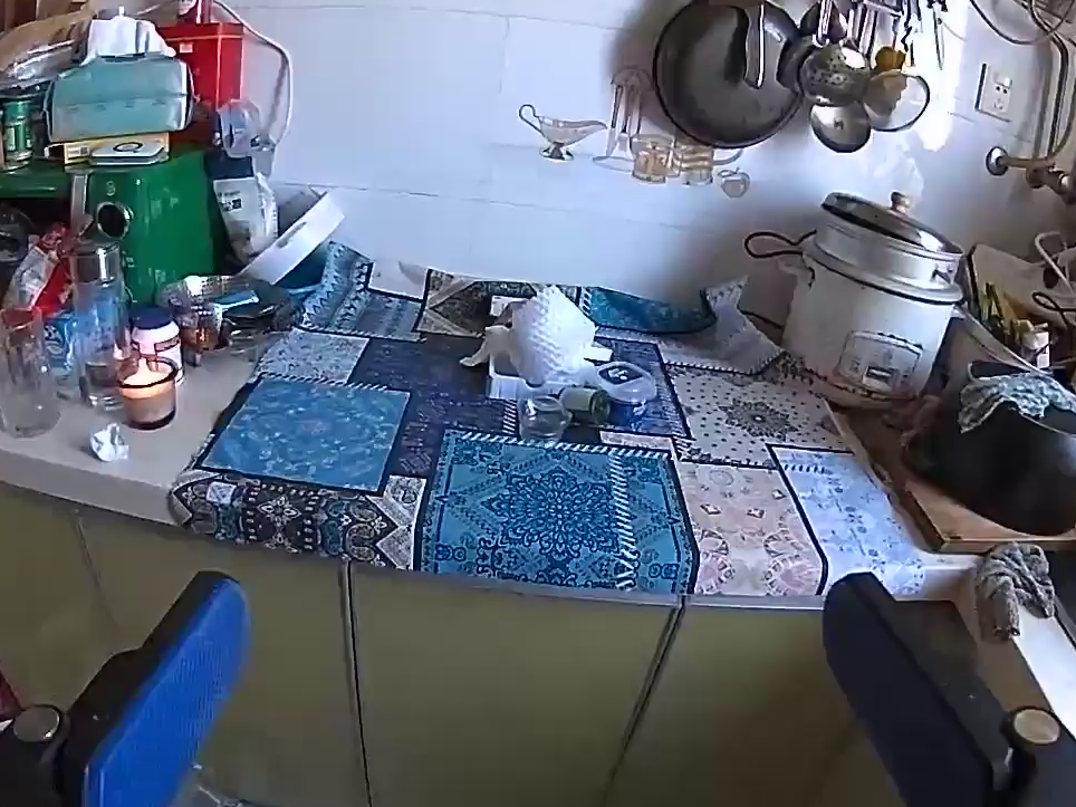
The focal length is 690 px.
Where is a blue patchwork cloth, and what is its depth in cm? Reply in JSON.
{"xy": [558, 515], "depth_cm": 61.6}
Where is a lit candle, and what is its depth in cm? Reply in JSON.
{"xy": [147, 392], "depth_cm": 62.1}
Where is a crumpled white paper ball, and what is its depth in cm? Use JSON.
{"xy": [108, 444], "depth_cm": 57.6}
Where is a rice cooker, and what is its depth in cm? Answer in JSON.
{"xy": [871, 314], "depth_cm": 79.9}
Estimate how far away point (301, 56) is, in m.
0.873
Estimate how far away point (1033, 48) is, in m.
0.815
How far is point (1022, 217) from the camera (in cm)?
95.7
